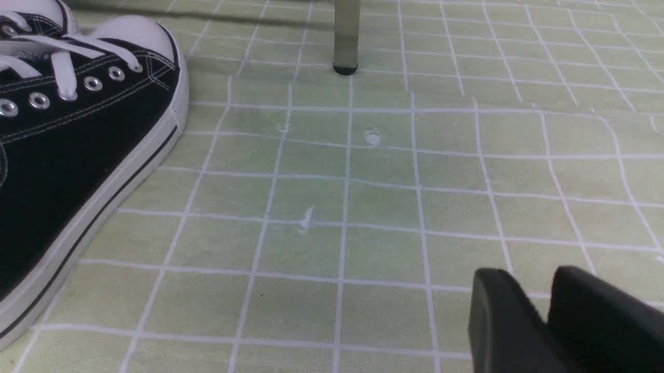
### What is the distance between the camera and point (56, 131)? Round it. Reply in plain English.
24 centimeters or so.

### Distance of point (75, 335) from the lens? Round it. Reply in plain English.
It's roughly 23 centimeters from the lens.

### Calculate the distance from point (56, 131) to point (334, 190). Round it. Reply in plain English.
Around 16 centimeters.

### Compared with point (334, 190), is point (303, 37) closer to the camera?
no

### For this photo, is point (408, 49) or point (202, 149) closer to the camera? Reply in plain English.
Should be point (202, 149).

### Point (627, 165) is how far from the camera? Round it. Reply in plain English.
About 32 centimeters.

